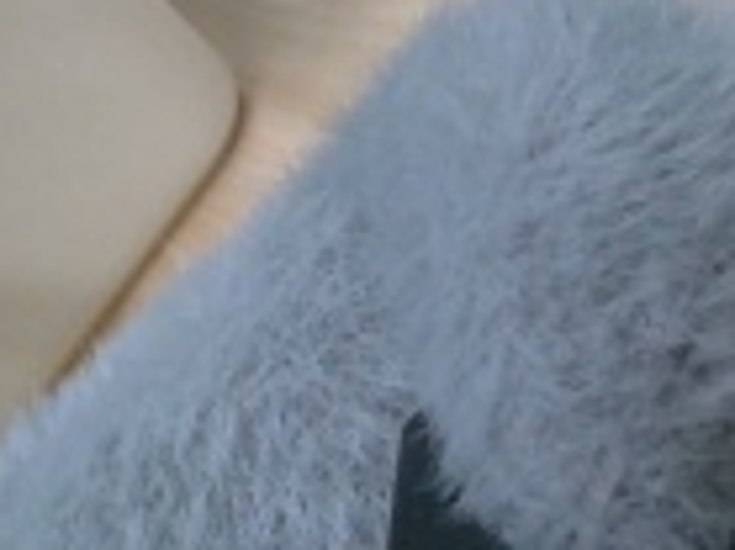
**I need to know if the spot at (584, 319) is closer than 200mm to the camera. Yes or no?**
yes

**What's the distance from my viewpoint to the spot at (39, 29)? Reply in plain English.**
Its depth is about 326mm.

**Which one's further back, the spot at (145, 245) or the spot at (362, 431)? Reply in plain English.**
The farther one is the spot at (145, 245).

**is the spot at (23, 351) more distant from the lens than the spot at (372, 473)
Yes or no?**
yes

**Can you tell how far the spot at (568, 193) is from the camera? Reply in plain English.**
95mm, roughly.

